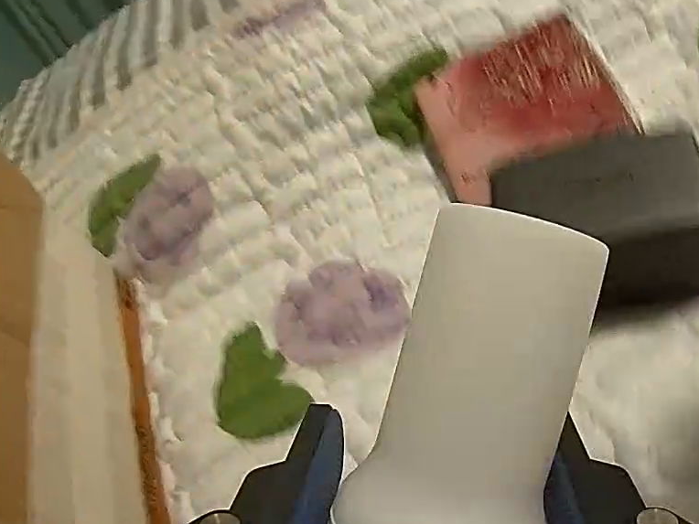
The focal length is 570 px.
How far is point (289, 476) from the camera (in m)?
0.09
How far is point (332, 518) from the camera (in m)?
0.10
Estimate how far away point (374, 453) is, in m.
0.10
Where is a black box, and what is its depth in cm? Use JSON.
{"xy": [626, 209], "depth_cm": 14.6}
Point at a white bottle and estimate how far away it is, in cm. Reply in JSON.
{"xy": [475, 411], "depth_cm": 9.1}
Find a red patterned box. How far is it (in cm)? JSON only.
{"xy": [530, 109], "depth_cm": 19.3}
